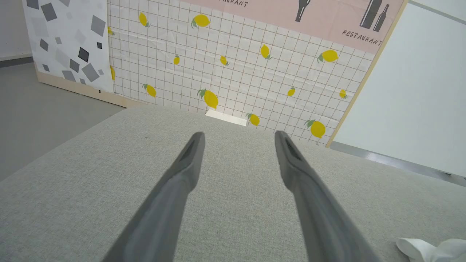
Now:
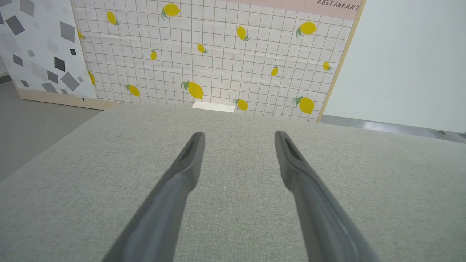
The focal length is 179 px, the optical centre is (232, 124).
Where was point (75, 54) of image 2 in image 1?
[101, 47]
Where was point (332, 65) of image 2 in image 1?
[348, 94]
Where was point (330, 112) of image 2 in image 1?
[339, 139]
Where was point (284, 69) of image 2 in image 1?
[301, 91]
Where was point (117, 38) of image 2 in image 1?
[145, 39]
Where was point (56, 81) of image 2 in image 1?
[76, 70]
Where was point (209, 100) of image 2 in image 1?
[222, 111]
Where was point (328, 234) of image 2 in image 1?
on the gripper
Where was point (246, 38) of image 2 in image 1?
[268, 57]
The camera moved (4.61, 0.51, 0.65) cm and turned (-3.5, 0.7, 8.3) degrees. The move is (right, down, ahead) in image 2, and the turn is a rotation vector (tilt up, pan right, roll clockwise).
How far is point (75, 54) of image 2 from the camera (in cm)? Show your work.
Same point in image 1: (101, 47)
Lens distortion: too large to triangulate
Depth: about 90.1 cm
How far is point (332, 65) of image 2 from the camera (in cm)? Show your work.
Same point in image 1: (348, 94)
Lens distortion: small
Corrected for the turn = (348, 94) rotated by (3.5, -0.7, -8.3) degrees = (340, 66)
Disparity in x = 340 - 332 = 8 px, too small to triangulate
Depth: about 83.5 cm
